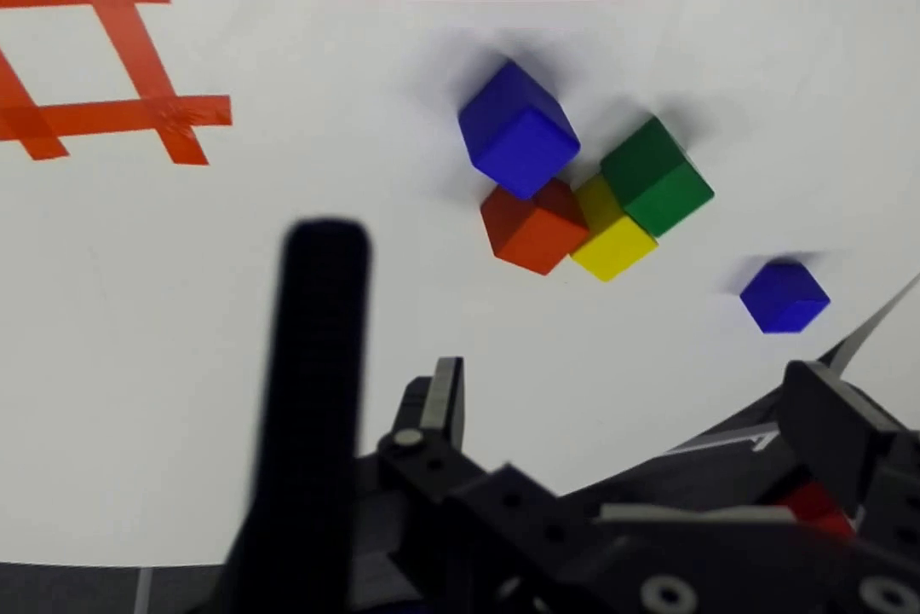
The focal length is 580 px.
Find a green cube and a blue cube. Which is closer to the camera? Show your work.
Green cube: pixel (656, 178), depth ≈ 38.2 cm
Blue cube: pixel (519, 131), depth ≈ 32.4 cm
Depths: 32.4 < 38.2
Answer: blue cube
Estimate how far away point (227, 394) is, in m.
0.528
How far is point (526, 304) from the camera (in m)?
0.530
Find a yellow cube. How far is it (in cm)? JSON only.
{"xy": [610, 243], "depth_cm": 41.5}
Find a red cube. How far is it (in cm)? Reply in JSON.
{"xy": [534, 228], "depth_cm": 38.6}
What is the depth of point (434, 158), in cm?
38.4
